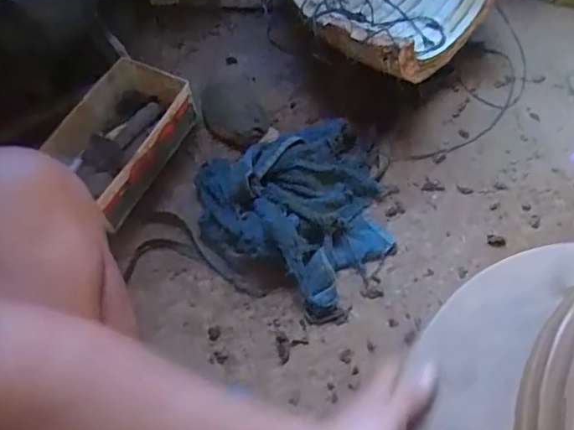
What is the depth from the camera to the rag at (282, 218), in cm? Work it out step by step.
Edge pixels: (267, 140), (331, 315)
Physical size parallel to the image plane: about 26.9 cm
Size in the image = sqrt((331 - 267)^2 + (315 - 140)^2) = 186 px
Focal length: about 560 px
Depth = focal length * physical size / size in the image = 560 * 26.9 / 186 = 81.0 cm
